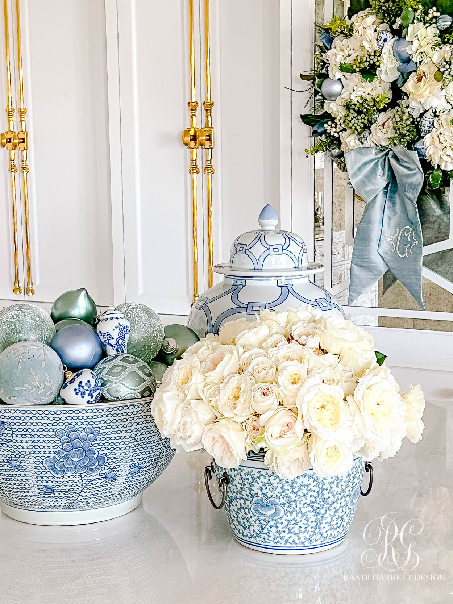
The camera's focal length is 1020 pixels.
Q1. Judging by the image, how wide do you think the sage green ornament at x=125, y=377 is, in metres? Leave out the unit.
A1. 0.09

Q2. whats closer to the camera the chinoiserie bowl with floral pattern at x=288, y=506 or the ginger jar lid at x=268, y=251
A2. chinoiserie bowl with floral pattern

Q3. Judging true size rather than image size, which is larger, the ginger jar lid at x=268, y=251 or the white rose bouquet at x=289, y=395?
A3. white rose bouquet

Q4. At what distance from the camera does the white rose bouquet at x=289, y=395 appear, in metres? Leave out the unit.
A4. 1.26

